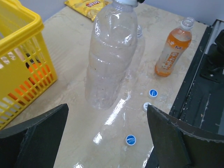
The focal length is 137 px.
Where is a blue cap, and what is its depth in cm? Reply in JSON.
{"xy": [130, 139], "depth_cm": 38.7}
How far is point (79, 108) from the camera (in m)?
0.449
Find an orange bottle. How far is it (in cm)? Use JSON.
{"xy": [173, 52], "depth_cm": 39.8}
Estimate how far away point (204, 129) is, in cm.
41.0
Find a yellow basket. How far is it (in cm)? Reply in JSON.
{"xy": [20, 70], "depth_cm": 34.0}
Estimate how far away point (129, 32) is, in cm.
15.9
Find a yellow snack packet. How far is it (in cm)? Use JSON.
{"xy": [89, 6], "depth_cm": 69.4}
